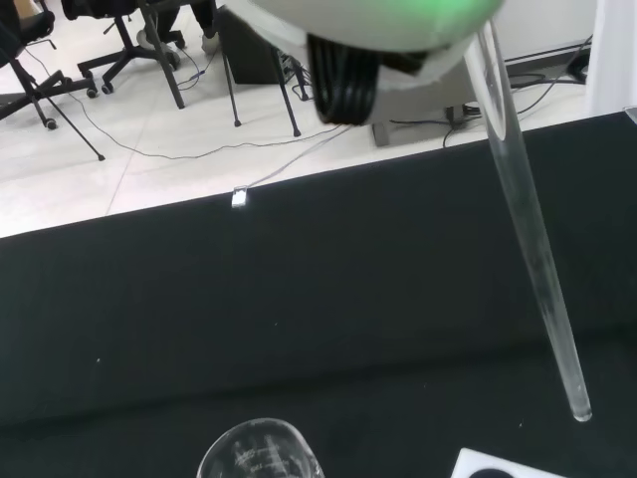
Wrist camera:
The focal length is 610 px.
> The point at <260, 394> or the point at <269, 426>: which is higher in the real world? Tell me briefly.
Of the point at <260, 394> and the point at <269, 426>, the point at <269, 426> is higher.
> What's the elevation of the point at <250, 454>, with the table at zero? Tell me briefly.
The point at <250, 454> is 7.2 centimeters above the table.
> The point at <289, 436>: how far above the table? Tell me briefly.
Measured up from the table, the point at <289, 436> is at 9.0 centimeters.
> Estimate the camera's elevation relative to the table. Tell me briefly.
The lens's height over the table is 40.3 centimeters.
